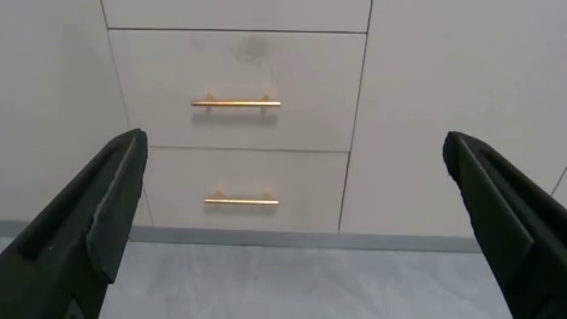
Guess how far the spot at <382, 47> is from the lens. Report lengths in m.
0.670 m.
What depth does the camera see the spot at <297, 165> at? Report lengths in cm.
82.0 cm.
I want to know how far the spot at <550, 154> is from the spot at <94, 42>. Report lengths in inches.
35.4 in.
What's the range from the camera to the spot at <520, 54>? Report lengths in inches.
27.0 in.
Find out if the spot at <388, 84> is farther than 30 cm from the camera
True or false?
True.
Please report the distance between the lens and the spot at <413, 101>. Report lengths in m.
0.737 m.
